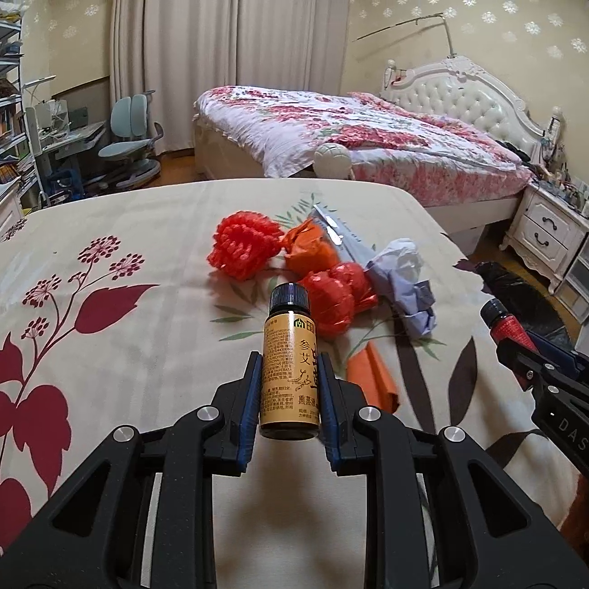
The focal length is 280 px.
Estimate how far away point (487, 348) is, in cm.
20.0
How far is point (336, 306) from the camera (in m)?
0.172
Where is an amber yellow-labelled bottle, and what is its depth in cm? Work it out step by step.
Position in the image: (289, 367)
Edges: (262, 362), (316, 362)
Size in pixels = 316 - 262 = 54 px
Physical size ≈ 2.1 cm
Distance from the camera = focal length × physical size / size in pixels = 280 × 2.1 / 54 = 10.9 cm
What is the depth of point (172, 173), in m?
2.138
